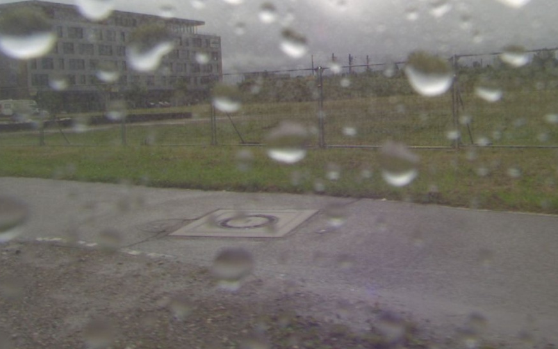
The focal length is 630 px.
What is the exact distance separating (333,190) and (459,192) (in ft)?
5.41

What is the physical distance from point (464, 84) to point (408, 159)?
7.92 ft

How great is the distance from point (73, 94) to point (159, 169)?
9.45 m

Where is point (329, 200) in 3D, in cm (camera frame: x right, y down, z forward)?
(66, 31, 806)

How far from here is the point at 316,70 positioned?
15034mm

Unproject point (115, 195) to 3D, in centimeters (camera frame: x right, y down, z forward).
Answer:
(-243, 29, 978)

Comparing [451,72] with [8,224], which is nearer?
[8,224]

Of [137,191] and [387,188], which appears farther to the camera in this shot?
[137,191]

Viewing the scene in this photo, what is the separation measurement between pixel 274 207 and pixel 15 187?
564 cm

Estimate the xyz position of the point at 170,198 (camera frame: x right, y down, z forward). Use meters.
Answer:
(-1.49, 0.32, 9.06)

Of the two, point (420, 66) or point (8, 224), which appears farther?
point (420, 66)

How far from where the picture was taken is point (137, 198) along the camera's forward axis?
933 centimetres

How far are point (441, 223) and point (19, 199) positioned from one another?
21.9ft

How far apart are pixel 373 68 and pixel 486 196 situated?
24.0 ft

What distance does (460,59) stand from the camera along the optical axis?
12.7 meters

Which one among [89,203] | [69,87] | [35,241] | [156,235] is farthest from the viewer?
[69,87]

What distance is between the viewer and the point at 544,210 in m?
6.63

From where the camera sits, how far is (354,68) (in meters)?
14.4

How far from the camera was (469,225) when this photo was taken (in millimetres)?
6253

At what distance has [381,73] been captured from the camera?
550 inches

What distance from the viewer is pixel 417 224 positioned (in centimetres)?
630

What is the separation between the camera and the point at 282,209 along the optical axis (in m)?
7.57

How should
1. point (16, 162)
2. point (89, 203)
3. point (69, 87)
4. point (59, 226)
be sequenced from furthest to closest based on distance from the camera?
point (69, 87) → point (16, 162) → point (89, 203) → point (59, 226)
